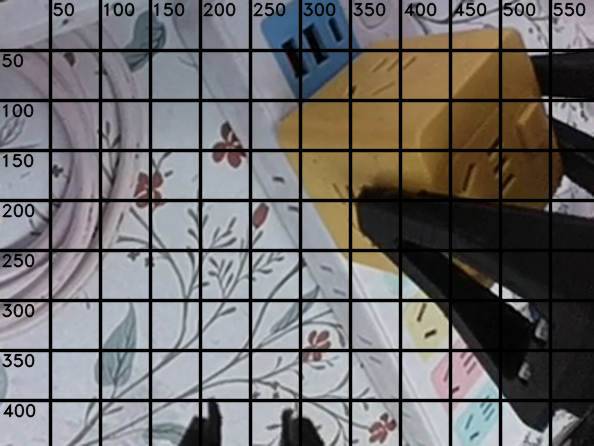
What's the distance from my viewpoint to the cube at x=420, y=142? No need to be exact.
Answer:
138 millimetres.
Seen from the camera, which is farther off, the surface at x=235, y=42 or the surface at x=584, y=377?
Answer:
The surface at x=235, y=42.
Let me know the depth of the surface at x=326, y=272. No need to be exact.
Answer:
225 millimetres.
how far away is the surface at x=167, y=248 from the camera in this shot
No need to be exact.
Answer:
200 millimetres.
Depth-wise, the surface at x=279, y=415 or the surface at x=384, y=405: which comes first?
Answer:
The surface at x=279, y=415.
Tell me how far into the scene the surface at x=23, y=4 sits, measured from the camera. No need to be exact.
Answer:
109 millimetres.
